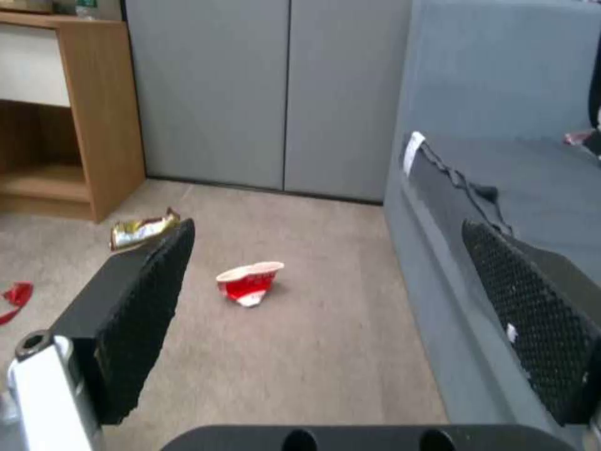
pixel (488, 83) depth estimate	87.5 centimeters
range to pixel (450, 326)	56.3 centimeters
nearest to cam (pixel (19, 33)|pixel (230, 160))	Pixel (19, 33)
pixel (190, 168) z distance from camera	129.7 centimeters
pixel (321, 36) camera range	106.6 centimeters
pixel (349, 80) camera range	110.6 centimeters
